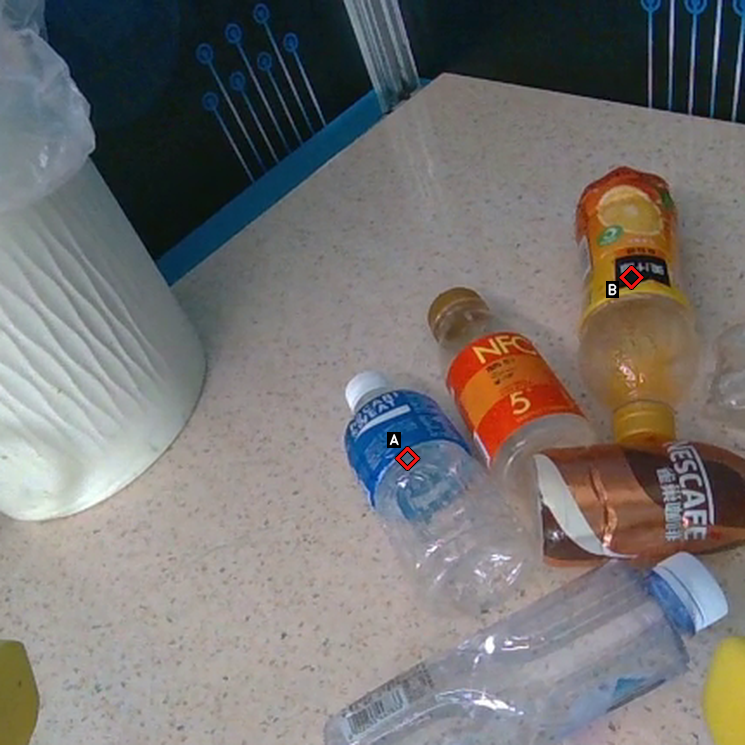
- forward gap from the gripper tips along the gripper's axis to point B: 30.7 cm
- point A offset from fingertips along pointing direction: 24.0 cm
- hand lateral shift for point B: right: 15.1 cm
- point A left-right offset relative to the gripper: right: 2.4 cm
